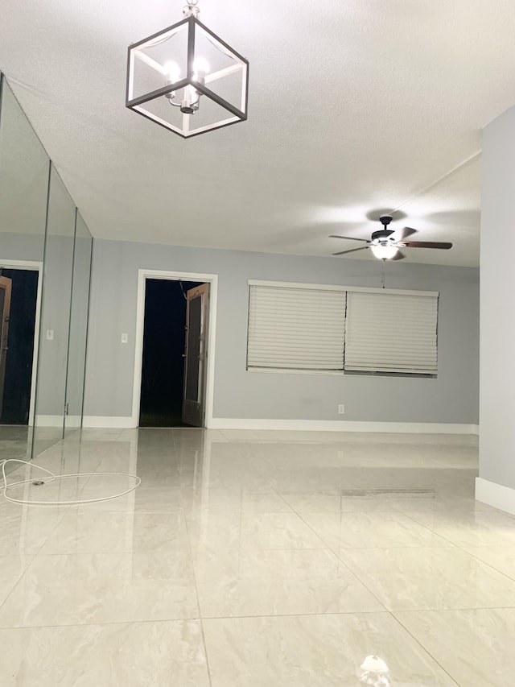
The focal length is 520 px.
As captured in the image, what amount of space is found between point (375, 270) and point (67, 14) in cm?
558

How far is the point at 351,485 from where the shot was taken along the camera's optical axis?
11.5 ft

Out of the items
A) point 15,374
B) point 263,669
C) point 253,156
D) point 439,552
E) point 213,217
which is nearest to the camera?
point 263,669

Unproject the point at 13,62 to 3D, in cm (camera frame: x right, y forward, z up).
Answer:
(-135, 288, 155)

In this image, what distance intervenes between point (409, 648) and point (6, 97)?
3.45m

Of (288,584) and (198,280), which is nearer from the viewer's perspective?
(288,584)

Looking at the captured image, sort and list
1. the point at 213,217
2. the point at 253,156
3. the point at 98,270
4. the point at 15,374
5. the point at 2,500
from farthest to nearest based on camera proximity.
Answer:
the point at 98,270 → the point at 213,217 → the point at 253,156 → the point at 15,374 → the point at 2,500

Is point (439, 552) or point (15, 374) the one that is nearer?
point (439, 552)

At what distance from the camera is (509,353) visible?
3033mm

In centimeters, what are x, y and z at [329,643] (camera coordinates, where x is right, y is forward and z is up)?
(19, 137, -79)

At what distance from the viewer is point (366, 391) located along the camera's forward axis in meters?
7.23

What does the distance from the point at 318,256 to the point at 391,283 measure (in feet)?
3.69

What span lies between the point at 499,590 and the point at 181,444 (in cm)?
379

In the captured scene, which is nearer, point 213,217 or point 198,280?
point 213,217

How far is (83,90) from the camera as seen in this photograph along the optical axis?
316cm

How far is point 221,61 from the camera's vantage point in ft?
9.33

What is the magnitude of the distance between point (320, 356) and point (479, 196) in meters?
3.09

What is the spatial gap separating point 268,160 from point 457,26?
1875 mm

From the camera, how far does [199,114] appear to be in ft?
11.2

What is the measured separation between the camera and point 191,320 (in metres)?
7.68

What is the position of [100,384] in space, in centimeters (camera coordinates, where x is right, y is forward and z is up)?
(-198, 661, -52)

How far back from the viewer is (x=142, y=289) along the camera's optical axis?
6836mm

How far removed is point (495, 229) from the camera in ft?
10.6
